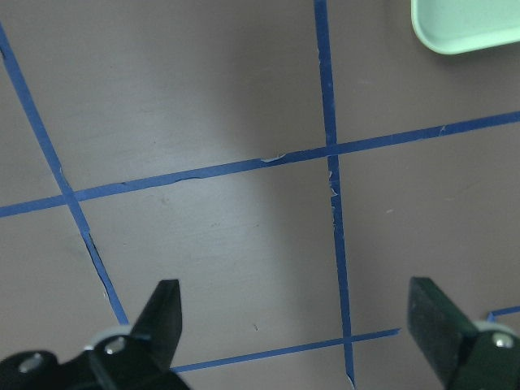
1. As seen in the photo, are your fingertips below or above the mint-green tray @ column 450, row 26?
below
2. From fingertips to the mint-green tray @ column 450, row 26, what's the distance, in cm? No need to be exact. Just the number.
26
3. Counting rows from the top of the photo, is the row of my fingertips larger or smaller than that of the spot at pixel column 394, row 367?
smaller
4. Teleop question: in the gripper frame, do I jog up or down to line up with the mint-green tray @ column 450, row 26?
up
